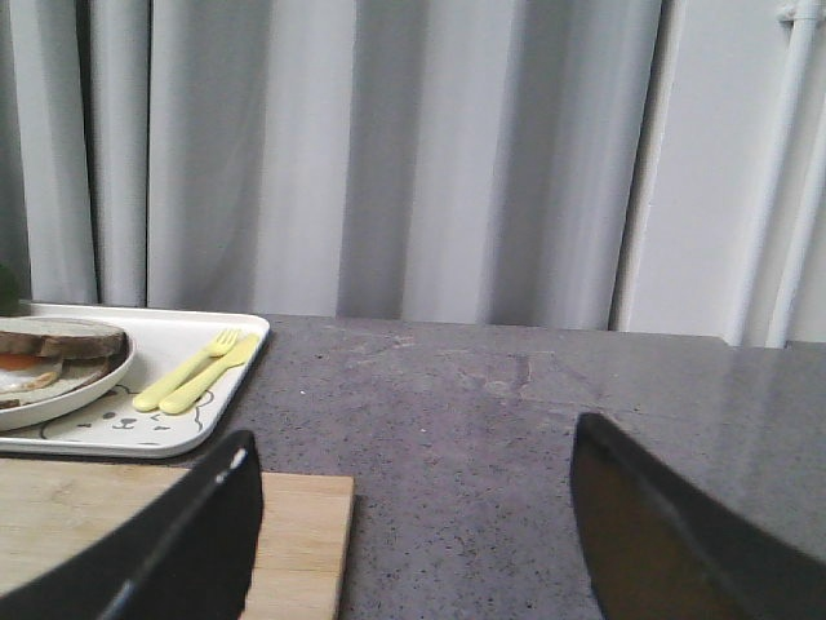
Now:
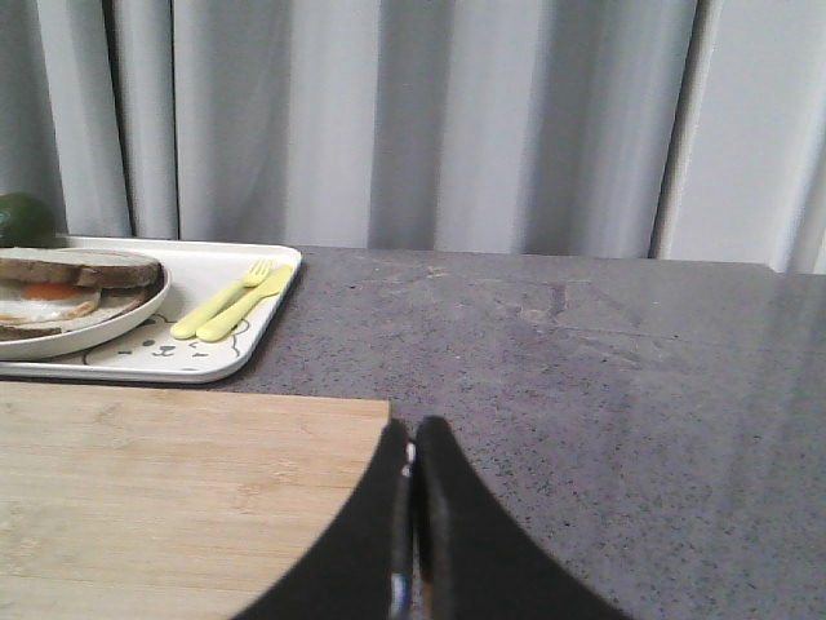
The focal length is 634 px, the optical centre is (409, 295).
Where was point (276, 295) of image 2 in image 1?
[242, 365]
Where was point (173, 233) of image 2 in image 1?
[140, 299]
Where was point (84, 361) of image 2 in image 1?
[42, 434]
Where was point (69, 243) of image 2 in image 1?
[32, 310]
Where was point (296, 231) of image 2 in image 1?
[265, 299]
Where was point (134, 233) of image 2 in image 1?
[100, 298]
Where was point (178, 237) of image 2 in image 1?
[145, 303]
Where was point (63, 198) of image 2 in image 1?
[29, 263]
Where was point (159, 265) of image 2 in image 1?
[124, 335]
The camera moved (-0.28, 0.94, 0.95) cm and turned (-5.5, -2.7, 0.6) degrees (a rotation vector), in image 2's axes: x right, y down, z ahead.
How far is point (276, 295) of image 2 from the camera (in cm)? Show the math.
Match in image 1: (242, 365)
Lens distortion: small
Without the rotation = (242, 365) rotated by (5.5, 2.7, -0.6) degrees = (275, 305)
Parallax in y = 305 − 295 = 10 px
Pixels from centre = 305 − 295 = 10 px
Depth = (focal length × move down − pixels from centre × move ahead) / parallax = (634 × 0.94 − 10 × 0.95) / 10 = (595.96 − 9.5) / 10 = 586.46 / 10 = 58.6 cm
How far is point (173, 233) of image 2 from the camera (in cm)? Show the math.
Match in image 1: (140, 299)
Lens distortion: small
Without the rotation = (140, 299) rotated by (5.5, 2.7, -0.6) degrees = (173, 241)
Parallax in y = 241 − 233 = 8 px, too small to triangulate
Depth by eye ≈ 75.2 cm
